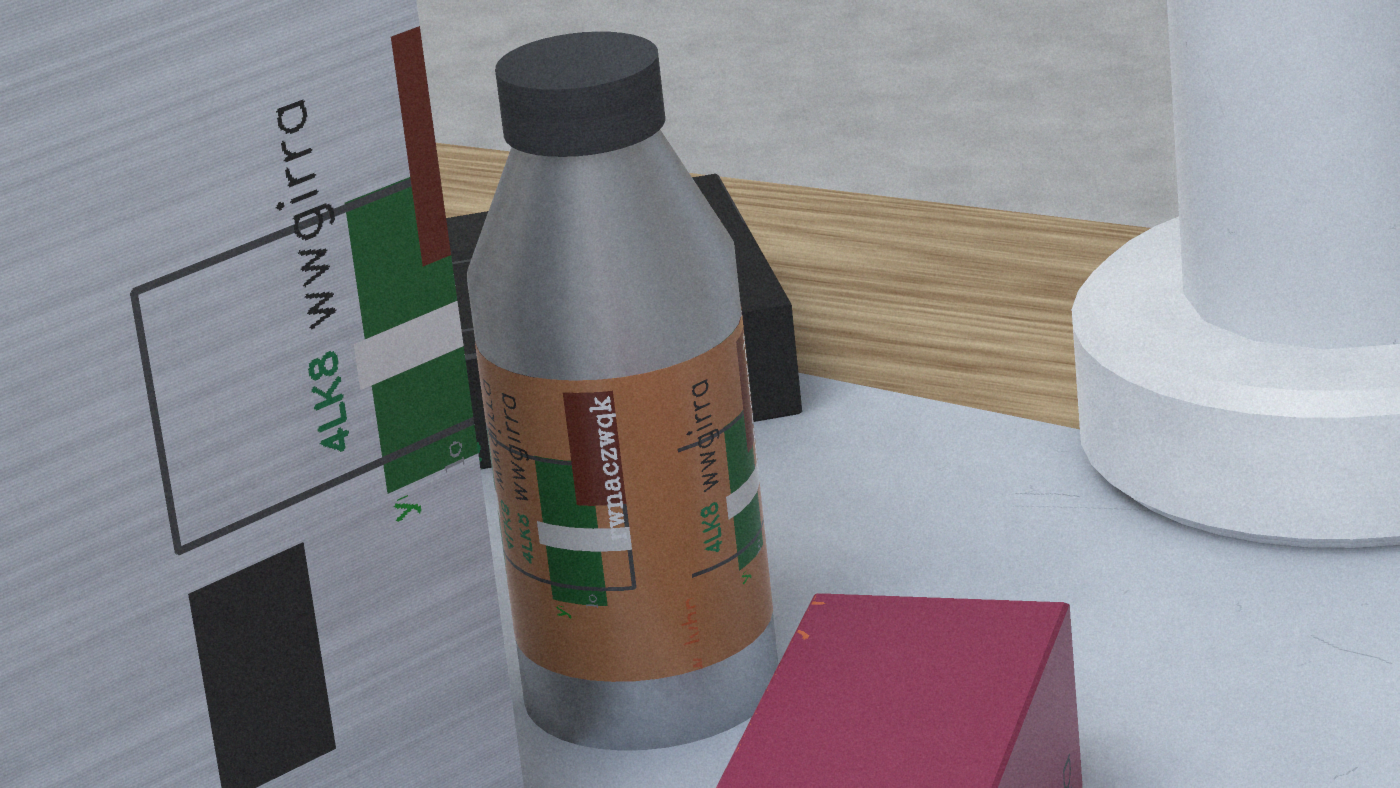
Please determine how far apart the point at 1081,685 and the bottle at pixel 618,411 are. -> About 0.108 m
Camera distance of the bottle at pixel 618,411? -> About 0.744 m
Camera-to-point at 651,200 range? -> About 0.739 m
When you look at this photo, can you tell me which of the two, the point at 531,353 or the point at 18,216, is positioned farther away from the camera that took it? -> The point at 531,353
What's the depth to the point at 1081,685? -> About 0.779 m
